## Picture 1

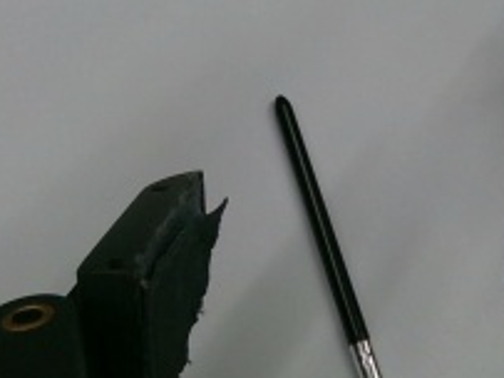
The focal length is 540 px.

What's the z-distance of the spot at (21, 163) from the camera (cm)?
21.5 cm
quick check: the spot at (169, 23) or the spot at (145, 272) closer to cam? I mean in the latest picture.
the spot at (145, 272)
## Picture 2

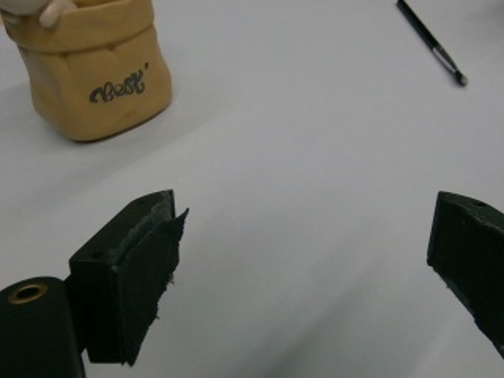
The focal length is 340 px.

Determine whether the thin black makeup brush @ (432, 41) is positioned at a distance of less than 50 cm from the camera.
yes
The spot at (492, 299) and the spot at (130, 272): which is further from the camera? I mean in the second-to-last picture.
the spot at (492, 299)
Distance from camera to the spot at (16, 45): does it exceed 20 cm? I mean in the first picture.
yes
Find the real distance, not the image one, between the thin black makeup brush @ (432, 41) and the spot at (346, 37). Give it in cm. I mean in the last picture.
7.7 cm
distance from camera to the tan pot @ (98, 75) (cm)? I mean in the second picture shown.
19.4 cm
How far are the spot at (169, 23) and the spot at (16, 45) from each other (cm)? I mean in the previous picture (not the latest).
6.5 cm
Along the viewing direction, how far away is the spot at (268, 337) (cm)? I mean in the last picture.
14.8 cm
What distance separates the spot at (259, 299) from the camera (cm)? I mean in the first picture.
19.1 cm
